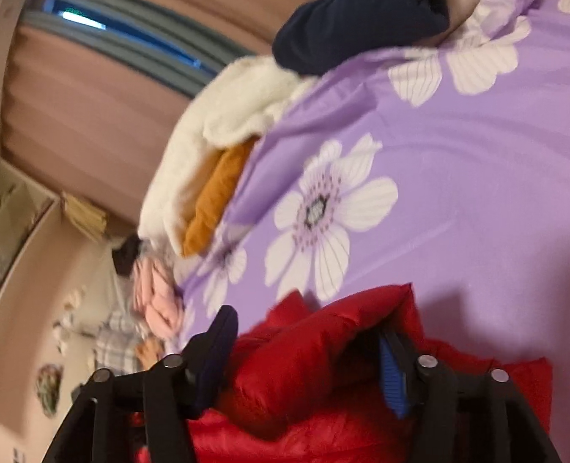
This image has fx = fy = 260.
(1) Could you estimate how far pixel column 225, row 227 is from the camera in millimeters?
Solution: 515
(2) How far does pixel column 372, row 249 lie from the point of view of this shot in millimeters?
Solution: 220
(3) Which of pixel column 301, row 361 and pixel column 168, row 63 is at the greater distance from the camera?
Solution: pixel column 168, row 63
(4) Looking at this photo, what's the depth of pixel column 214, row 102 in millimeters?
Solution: 488
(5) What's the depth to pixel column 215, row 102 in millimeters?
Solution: 484
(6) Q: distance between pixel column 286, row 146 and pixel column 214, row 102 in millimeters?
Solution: 225
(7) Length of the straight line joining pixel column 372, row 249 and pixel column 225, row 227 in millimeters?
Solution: 354
